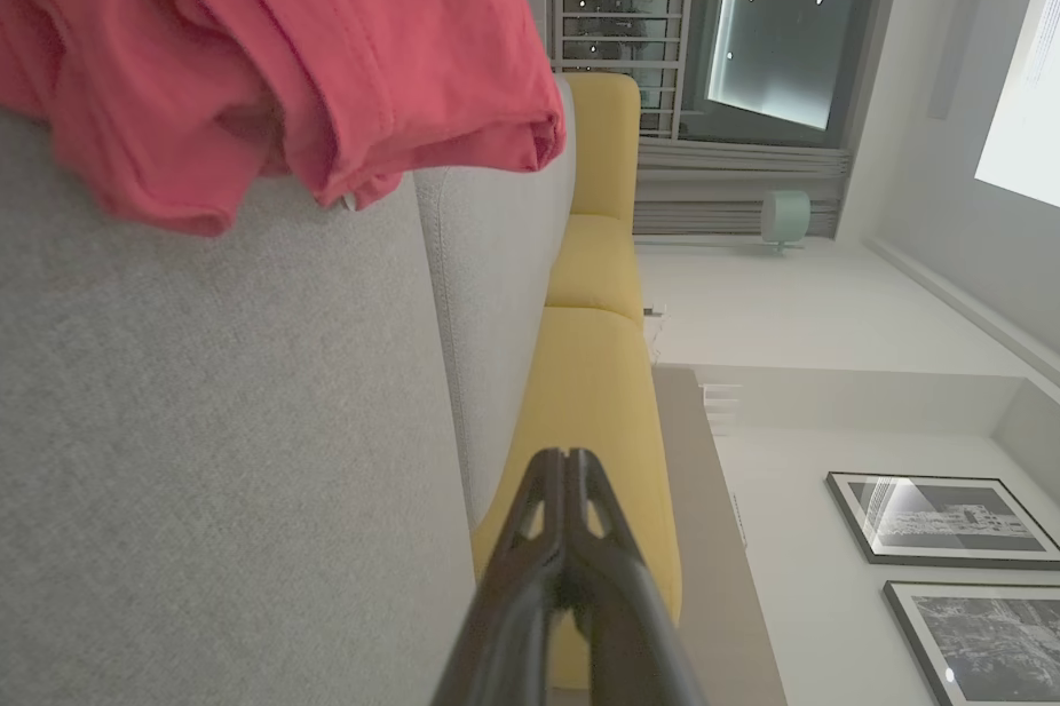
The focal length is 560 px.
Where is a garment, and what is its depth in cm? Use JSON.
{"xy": [285, 85], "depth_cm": 11.7}
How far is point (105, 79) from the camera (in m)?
0.097
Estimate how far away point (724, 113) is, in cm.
371.8
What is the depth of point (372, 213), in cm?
30.5
